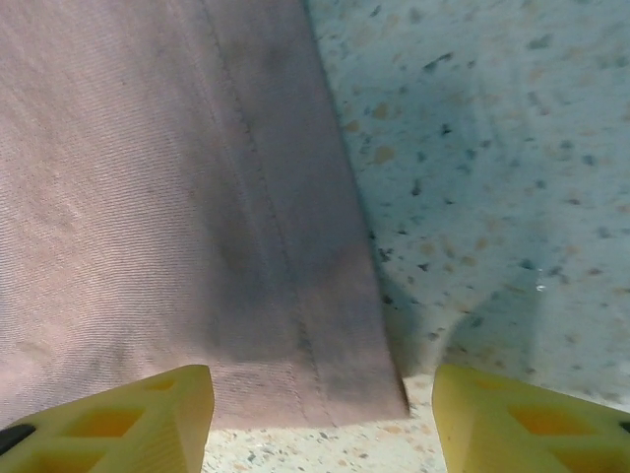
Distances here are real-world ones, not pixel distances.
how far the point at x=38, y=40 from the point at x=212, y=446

119 millimetres

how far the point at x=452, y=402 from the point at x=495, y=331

20 millimetres

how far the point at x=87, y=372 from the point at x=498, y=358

121 millimetres

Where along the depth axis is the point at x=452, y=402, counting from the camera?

81 millimetres

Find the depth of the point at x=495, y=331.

89 millimetres

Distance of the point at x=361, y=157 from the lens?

82 millimetres

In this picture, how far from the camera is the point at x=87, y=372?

121 millimetres

